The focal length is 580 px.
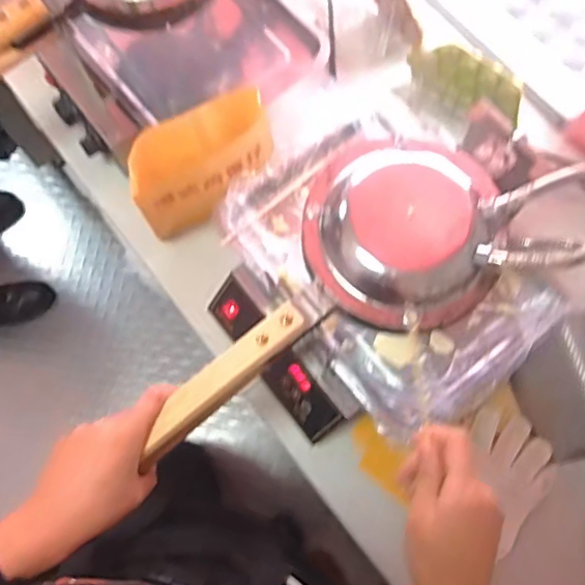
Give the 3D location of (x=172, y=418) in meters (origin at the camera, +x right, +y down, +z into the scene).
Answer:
(-0.103, 0.108, 0.494)

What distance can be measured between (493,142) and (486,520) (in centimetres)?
36.2

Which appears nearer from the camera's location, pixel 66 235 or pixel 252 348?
pixel 252 348

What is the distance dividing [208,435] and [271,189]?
0.947 metres

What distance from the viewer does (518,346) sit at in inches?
25.00

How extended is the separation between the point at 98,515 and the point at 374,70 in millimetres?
705

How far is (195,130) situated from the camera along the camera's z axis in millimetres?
669

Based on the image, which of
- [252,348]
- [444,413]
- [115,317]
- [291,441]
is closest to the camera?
[252,348]

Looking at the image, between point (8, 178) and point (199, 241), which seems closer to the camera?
point (199, 241)

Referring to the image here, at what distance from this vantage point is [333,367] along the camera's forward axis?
2.096 ft

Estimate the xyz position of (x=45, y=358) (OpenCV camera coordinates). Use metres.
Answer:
(-0.670, 0.180, 1.564)

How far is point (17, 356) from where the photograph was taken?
1.554 m

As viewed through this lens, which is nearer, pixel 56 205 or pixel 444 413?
pixel 444 413

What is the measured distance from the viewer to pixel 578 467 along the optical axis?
718mm

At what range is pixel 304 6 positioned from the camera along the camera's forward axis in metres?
0.817

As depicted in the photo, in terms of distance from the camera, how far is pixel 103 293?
1.577 meters

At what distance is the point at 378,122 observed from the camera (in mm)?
710

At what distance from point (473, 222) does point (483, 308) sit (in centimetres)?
16.2

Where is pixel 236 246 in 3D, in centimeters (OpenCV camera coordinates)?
(-6.5, -5.3, 67.5)

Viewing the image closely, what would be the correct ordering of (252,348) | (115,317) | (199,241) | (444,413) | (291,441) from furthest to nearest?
1. (115,317)
2. (199,241)
3. (291,441)
4. (444,413)
5. (252,348)

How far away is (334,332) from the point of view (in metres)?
0.660

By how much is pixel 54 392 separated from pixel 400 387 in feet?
3.989

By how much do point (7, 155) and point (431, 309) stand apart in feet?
5.245
